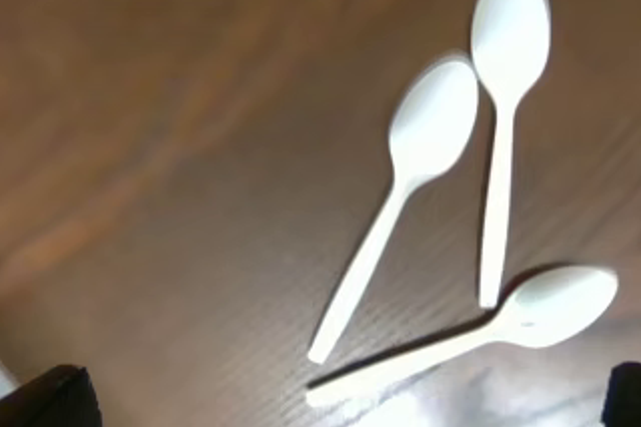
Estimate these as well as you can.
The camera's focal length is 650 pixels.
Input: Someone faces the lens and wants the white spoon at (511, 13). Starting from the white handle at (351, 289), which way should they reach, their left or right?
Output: left
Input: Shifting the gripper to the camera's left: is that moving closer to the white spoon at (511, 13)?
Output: no
